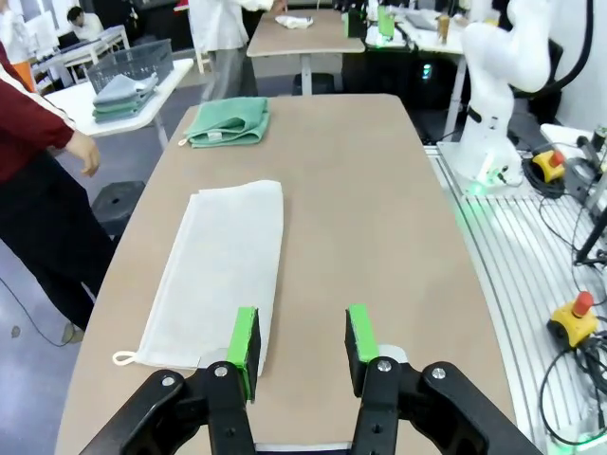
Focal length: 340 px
1. Range to the cream towel @ column 223, row 275? Roughly is fine. Tell me briefly.
I'd say 51 centimeters.
2. Determine whether the green towel @ column 229, row 124 is positioned farther from the camera than the basket @ column 134, row 64. (Y/N)
N
3. What is the distance between the camera and the surface at column 348, row 47? Roughly is fine. Tell me briefly.
It's about 155 centimeters away.
4. am i right that the surface at column 22, row 205 is further from camera than the surface at column 101, row 343
(Y/N)
Y
5. Determine the distance from the basket @ column 134, row 64 to the green towel @ column 229, row 124. Roughly is fine. Tell me briefly.
About 62 centimeters apart.
6. how much behind the surface at column 507, row 429 is the surface at column 302, row 45
Roughly is fine. Tell me briefly.
152 centimeters more distance.
